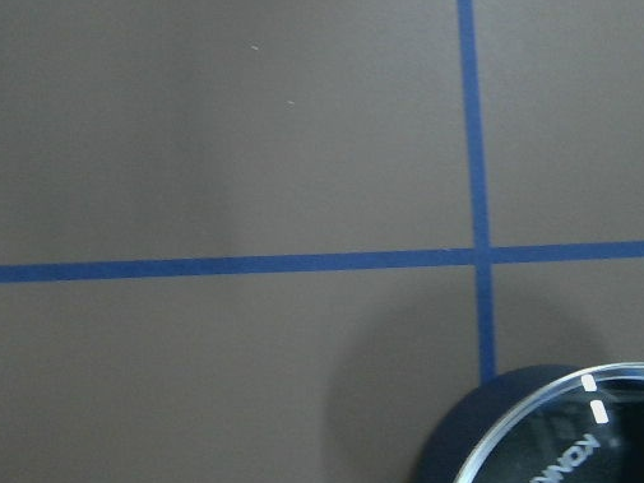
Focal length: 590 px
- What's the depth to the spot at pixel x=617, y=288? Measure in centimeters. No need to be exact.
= 35
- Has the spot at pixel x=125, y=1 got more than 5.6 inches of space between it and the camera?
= Yes.
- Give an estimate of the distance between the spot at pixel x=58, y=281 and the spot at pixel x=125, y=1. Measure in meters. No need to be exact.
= 0.17
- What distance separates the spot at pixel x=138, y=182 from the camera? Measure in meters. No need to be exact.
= 0.34
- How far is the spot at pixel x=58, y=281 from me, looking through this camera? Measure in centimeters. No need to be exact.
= 33
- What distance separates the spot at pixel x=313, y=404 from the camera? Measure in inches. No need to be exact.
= 13
